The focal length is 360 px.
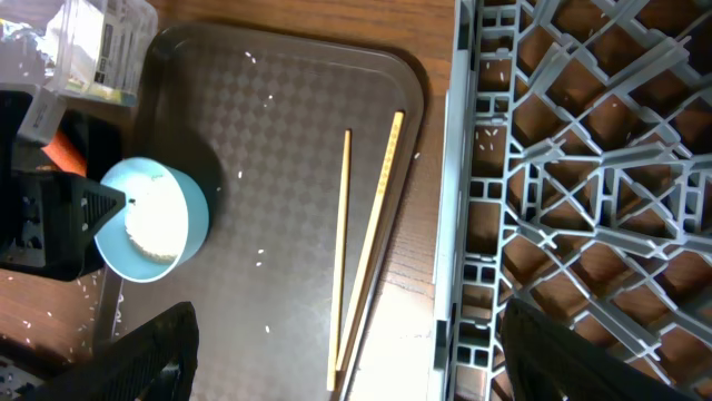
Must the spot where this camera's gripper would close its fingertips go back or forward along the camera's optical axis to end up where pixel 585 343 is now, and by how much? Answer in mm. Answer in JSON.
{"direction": "back", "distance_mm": 27}

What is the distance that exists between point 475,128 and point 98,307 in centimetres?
45.9

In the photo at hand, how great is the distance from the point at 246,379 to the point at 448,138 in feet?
1.036

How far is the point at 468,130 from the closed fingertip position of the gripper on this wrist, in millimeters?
192

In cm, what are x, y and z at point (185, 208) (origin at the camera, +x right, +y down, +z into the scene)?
(-15.4, 0.9, 33.2)

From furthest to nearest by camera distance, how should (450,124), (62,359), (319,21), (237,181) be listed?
(62,359)
(237,181)
(319,21)
(450,124)

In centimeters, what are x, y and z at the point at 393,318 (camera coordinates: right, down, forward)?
(3.6, 10.7, 32.3)

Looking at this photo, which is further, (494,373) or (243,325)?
(243,325)

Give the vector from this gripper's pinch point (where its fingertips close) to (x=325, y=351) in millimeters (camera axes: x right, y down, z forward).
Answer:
(-25, 109, 245)

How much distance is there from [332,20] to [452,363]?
12.49 inches

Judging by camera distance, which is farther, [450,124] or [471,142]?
[471,142]

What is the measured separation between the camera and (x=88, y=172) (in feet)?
1.250

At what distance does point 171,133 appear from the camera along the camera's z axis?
0.388 m

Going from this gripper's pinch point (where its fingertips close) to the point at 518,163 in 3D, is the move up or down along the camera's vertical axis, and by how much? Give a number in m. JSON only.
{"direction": "up", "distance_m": 0.062}

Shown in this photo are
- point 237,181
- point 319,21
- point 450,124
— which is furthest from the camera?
point 237,181

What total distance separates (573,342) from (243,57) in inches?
14.60

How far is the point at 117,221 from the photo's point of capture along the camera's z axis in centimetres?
38.1

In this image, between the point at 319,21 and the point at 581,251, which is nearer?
the point at 581,251

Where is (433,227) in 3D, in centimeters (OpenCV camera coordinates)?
(7.0, 2.5, 31.2)

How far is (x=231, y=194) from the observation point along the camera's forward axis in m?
0.368

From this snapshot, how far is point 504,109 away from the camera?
285 mm

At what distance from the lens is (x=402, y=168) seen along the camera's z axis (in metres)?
0.313

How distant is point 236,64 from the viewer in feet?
1.193

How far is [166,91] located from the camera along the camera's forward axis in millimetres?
390

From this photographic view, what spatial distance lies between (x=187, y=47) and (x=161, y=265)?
9.09 inches

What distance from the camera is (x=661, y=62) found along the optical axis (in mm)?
226

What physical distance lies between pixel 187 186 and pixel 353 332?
0.686 ft
